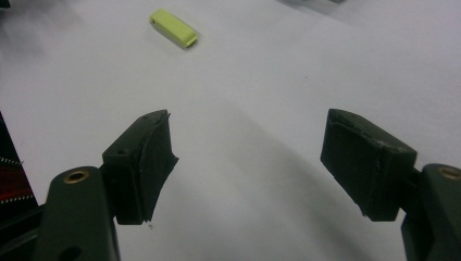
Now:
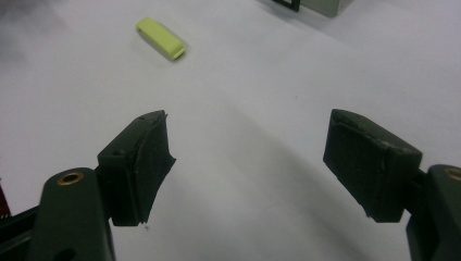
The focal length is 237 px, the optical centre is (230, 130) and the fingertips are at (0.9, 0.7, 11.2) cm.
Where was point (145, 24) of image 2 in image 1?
[158, 15]
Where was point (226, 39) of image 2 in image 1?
[237, 27]
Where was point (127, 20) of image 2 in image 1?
[141, 13]
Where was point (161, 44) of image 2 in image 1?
[174, 32]
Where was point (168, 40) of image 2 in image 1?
[180, 29]
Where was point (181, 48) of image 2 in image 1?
[193, 36]
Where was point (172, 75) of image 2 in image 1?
[183, 65]
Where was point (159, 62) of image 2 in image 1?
[171, 51]
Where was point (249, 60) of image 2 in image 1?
[259, 46]
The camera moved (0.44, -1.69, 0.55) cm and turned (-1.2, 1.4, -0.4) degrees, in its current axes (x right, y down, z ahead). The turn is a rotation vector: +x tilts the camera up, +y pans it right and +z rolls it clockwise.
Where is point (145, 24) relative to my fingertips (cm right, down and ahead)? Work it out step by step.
Same point in image 1: (158, 15)
Lens distortion: small
With the camera's turn undone = (158, 15) rotated by (1.2, -1.4, 0.4) degrees = (152, 7)
Disparity in y = 7 - 24 = -17 px
Pixels from centre = 7 - 130 = -123 px
Depth = (focal length * move down - pixels from centre * move ahead) / disparity = (237 * (-1.69) - (-123) * 0.55) / (-17) = (-400.53 - (-67.65)) / (-17) = -332.88 / (-17) = 19.6 cm
Right of the camera = (x - centre x) * depth / focal length = (145 - 230) * 19.6 / 237 = -7.0 cm
Down from the camera = (y - centre y) * depth / focal length = (24 - 130) * 19.6 / 237 = -8.8 cm
Offset = (right, down, depth) - fingertips = (-7.0, -8.8, 19.6) - (0.9, 0.7, 11.2) = (-7.9, -9.5, 8.4) cm
Between the fingers? no
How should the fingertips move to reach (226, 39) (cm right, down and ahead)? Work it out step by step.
Same point in image 1: (237, 27)
Lens distortion: small
With the camera's turn undone = (237, 27) rotated by (1.2, -1.4, 0.4) degrees = (232, 21)
Disparity in y = 21 - 39 = -18 px
Pixels from centre = 21 - 130 = -109 px
Depth = (focal length * move down - pixels from centre * move ahead) / disparity = (237 * (-1.69) - (-109) * 0.55) / (-18) = (-400.53 - (-59.95)) / (-18) = -340.58 / (-18) = 18.9 cm
Right of the camera = (x - centre x) * depth / focal length = (226 - 230) * 18.9 / 237 = -0.3 cm
Down from the camera = (y - centre y) * depth / focal length = (39 - 130) * 18.9 / 237 = -7.3 cm
Offset = (right, down, depth) - fingertips = (-0.3, -7.3, 18.9) - (0.9, 0.7, 11.2) = (-1.2, -8.0, 7.7) cm
Between the fingers? no
